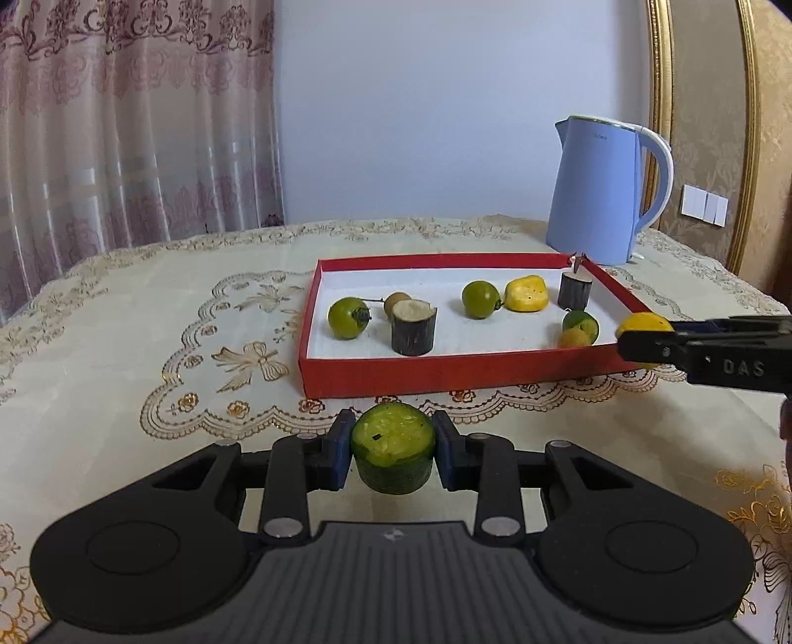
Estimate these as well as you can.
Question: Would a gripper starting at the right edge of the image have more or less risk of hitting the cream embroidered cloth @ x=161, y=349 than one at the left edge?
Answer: less

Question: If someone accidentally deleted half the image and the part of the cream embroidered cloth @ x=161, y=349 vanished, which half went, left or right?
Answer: left

